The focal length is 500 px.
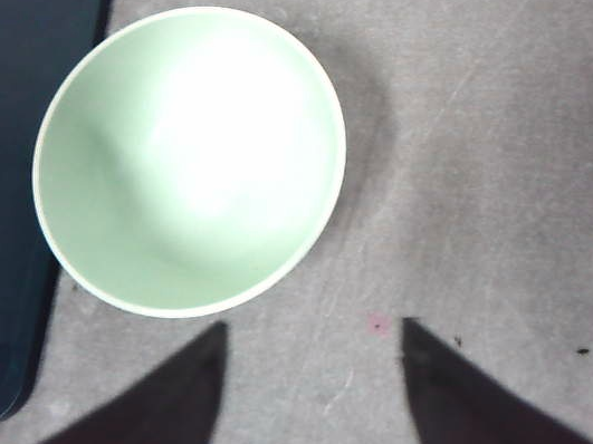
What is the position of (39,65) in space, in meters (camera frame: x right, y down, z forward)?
(-0.150, -0.092, 0.300)

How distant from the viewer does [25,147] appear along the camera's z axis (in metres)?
0.29

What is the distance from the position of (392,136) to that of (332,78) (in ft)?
0.15

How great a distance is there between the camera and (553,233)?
9.21 inches

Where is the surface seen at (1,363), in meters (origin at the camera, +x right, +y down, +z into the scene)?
(-0.151, 0.072, 0.266)

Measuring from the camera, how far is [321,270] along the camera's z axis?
0.25 meters

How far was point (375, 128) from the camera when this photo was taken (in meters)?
0.26

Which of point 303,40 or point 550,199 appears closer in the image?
point 550,199

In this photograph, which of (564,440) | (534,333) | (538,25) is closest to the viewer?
(564,440)

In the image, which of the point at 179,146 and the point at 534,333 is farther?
the point at 179,146

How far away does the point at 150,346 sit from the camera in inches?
10.22

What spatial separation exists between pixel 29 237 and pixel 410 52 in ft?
0.74

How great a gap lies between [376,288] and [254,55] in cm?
12.7

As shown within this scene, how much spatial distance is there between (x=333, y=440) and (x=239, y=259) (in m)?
0.10

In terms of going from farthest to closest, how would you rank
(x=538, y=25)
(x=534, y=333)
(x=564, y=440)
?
1. (x=538, y=25)
2. (x=534, y=333)
3. (x=564, y=440)

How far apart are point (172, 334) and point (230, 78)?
0.443 ft

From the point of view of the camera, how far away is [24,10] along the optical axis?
31.0 centimetres

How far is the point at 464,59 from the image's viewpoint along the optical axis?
259 mm

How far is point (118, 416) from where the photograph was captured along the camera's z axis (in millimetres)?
82

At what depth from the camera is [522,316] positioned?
23.0 cm

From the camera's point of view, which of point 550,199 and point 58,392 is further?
point 58,392

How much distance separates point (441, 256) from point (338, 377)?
0.08 meters

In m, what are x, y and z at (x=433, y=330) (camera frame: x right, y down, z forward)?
(0.064, 0.051, 0.236)
